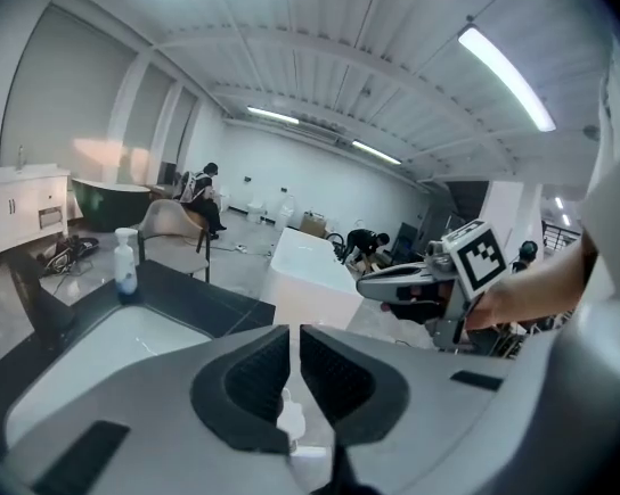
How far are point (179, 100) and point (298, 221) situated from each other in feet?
16.82

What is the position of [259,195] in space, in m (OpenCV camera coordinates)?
(-1.719, -1.795, 5.682)

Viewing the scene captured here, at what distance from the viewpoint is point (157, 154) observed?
3.25 meters

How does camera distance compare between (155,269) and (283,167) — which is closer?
(155,269)

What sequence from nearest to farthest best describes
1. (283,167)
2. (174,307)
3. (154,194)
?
(174,307) < (154,194) < (283,167)

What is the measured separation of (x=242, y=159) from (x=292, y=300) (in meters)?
5.57

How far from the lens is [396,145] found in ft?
13.57

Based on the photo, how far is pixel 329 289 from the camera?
5.220 ft

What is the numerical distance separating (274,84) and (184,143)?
3.16 meters

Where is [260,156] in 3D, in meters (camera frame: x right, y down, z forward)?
(-1.649, -3.082, 5.360)

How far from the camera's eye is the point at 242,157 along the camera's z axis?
5353 millimetres

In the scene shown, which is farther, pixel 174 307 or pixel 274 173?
pixel 274 173

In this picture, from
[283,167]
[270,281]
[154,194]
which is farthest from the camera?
[283,167]

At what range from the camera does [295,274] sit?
1.54 metres

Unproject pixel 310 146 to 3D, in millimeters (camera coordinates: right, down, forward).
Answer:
(40, -3361, 5313)

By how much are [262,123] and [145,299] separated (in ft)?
21.20

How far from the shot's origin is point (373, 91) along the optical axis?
262.6 centimetres

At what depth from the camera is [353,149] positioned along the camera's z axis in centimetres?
529.7

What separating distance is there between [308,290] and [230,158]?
5805mm

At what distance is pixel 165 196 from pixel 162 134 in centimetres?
190.2

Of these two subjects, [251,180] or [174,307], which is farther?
[251,180]

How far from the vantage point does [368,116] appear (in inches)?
141.30

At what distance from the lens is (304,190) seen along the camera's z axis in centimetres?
570.1
